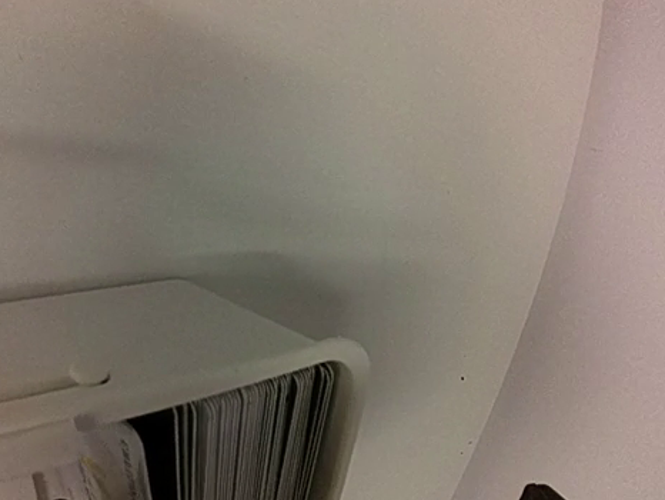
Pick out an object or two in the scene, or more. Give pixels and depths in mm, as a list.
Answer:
- credit cards (240, 490): 98 mm
- white tray (19, 347): 81 mm

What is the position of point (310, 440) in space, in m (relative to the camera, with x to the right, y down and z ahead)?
(-0.005, 0.045, 0.110)

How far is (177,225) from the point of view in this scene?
0.135 metres

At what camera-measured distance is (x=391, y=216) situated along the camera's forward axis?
20.3 centimetres

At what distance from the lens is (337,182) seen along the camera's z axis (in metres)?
0.175

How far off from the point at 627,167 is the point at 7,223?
39.9 cm

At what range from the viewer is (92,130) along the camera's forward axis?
0.358 feet

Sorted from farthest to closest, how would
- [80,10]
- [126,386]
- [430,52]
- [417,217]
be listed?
[417,217], [430,52], [80,10], [126,386]

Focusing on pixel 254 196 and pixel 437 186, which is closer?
pixel 254 196

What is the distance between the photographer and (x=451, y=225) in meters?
0.239

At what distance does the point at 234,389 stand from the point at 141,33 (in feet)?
0.293

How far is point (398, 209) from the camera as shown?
0.205 meters

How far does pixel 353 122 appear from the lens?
17.1 centimetres

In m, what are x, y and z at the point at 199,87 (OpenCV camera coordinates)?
(-0.036, -0.045, 0.126)

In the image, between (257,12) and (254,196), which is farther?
(254,196)

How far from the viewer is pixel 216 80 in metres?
0.130

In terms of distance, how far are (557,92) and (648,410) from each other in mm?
247

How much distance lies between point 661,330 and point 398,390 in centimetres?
22.7
